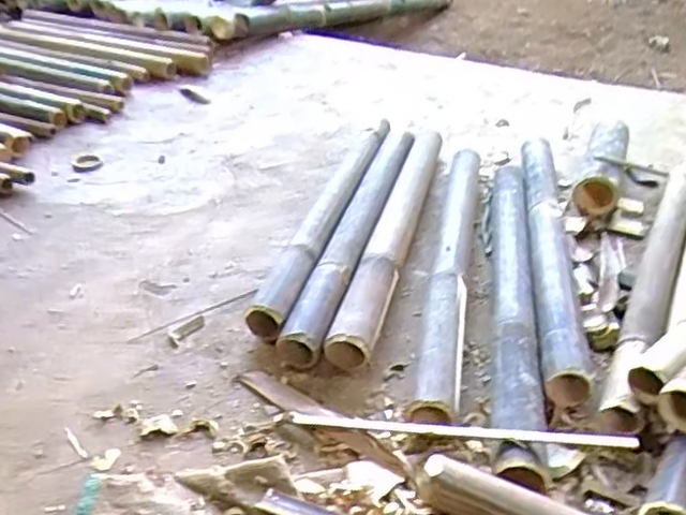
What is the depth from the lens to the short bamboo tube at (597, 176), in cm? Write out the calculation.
Edge pixels: (619, 120), (588, 218)
Physical size across the view ≈ 18.6 cm
Size in the image = √((619 − 588)² + (218 − 120)²) = 103 px
Focal length ≈ 630 px
Depth = focal length × physical size / size in the image = 630 × 18.6 / 103 = 113.8 cm
